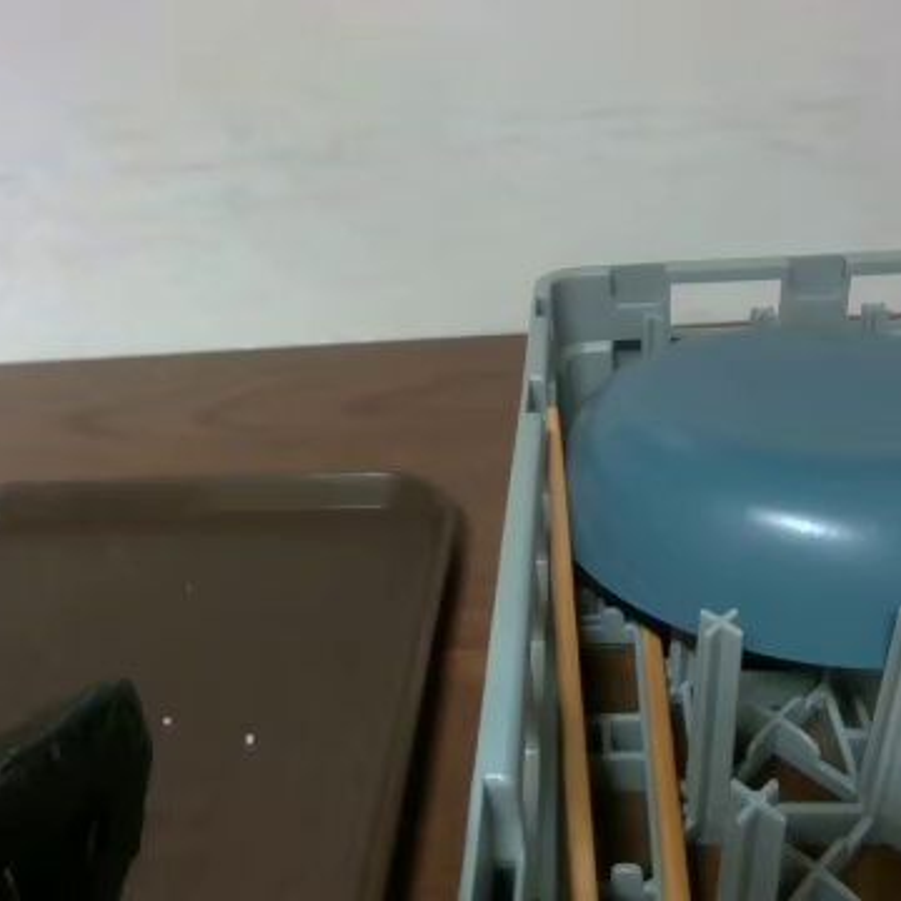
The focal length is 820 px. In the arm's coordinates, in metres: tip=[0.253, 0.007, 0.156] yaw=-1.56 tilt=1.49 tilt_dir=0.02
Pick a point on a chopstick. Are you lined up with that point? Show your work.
Chopstick: pixel (566, 616)
Spot straight below the gripper: below the image
Gap right in the image ~ 0.000 m
Gap up in the image ~ 0.135 m
Image right, in the arm's axes = (cos(yaw), sin(yaw)) = (cos(-1.56), sin(-1.56)) = (0.011, -1.000)
Image up, in the arm's axes = (-sin(yaw), cos(yaw)) = (1.000, 0.011)
Move = gap right * image right + gap up * image up = 0.000 * (0.011, -1.000) + 0.135 * (1.000, 0.011) = (0.135, 0.001) m
Target = tip + move = (0.253, 0.007) + (0.135, 0.001) = (0.388, 0.008) m
Distance to move = sqrt(0.135**2 + 0.001**2) = 0.135 m
Lined up (within 0.02 m)? 0.135 >= 0.02, so no
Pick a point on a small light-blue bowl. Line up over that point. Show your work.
Small light-blue bowl: pixel (827, 479)
Spot straight below the gripper: below the image
Gap right in the image ~ 0.082 m
Gap up in the image ~ 0.141 m
Image right, in the arm's axes = (cos(yaw), sin(yaw)) = (cos(-1.56), sin(-1.56)) = (0.011, -1.000)
Image up, in the arm's axes = (-sin(yaw), cos(yaw)) = (1.000, 0.011)
Move = gap right * image right + gap up * image up = 0.082 * (0.011, -1.000) + 0.141 * (1.000, 0.011) = (0.142, -0.080) m
Target = tip + move = (0.253, 0.007) + (0.142, -0.080) = (0.395, -0.073) m
Distance to move = sqrt(0.142**2 + (-0.080)**2) = 0.163 m
Lined up already (within 0.02 m)? 0.163 >= 0.02, so no
